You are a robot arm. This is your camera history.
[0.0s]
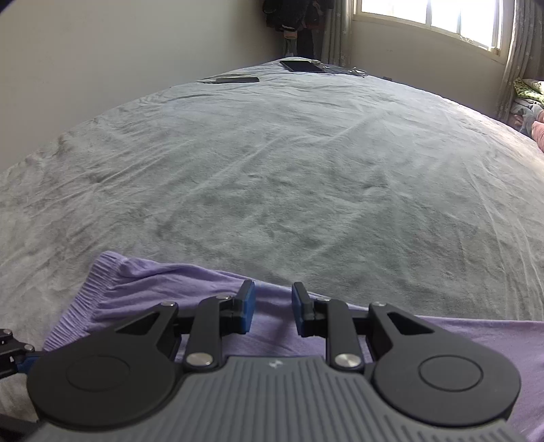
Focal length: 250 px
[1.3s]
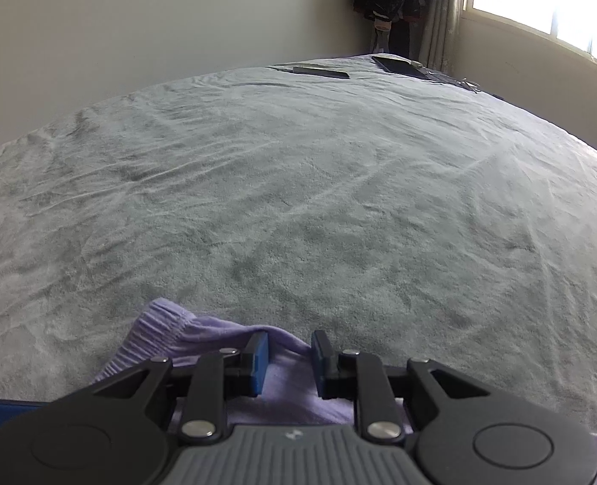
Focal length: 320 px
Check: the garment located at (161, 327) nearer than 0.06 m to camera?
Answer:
no
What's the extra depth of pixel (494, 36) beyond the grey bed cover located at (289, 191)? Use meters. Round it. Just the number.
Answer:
1.25
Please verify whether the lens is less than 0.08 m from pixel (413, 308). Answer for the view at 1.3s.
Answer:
no
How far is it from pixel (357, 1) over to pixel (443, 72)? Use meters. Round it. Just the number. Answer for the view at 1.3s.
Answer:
0.77
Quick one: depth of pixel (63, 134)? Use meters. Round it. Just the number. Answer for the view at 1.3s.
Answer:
0.43
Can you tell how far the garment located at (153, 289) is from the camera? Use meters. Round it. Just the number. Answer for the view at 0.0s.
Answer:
0.17
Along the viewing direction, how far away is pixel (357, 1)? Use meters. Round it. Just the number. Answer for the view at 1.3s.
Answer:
1.68
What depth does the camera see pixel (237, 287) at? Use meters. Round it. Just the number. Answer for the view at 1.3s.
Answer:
0.20
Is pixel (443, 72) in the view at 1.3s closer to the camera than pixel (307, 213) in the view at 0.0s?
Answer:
no
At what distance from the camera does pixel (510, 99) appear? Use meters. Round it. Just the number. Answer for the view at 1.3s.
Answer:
1.69
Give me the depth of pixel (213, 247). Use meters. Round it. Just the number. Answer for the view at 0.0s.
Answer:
0.22
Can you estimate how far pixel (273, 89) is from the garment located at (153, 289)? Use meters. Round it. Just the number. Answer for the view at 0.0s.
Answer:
0.72
